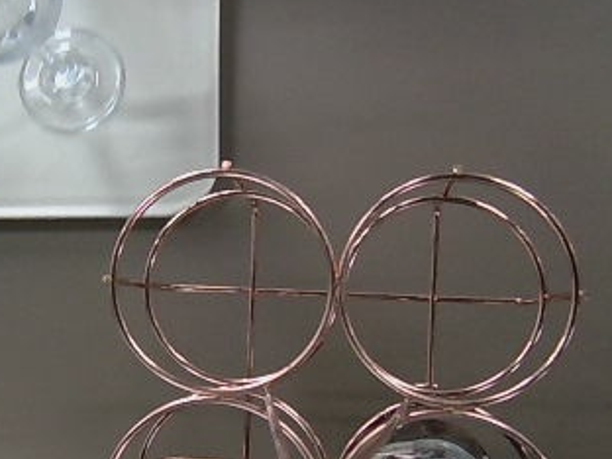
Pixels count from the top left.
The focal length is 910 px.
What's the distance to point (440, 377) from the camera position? 0.549 metres
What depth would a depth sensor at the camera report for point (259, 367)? 0.557 metres
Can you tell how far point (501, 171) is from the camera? 0.569 metres
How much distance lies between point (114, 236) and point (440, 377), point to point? 0.221 metres
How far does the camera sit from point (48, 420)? 0.558 metres
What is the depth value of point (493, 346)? 0.551 metres
